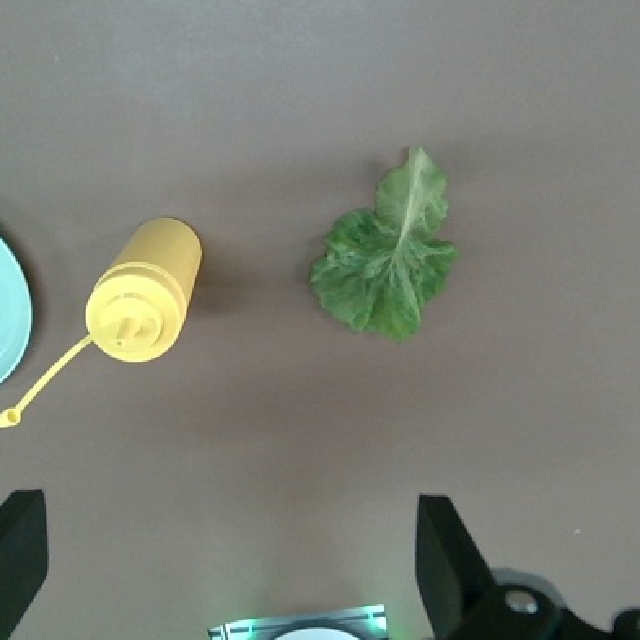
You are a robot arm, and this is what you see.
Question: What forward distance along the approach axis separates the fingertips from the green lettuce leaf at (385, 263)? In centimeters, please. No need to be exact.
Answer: 39

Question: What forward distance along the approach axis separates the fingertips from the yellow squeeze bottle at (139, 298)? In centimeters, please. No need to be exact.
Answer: 24

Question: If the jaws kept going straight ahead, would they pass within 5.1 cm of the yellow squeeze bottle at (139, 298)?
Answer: no

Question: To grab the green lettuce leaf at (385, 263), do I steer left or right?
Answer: right

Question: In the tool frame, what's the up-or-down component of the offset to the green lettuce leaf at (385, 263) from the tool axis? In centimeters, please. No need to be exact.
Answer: up 3

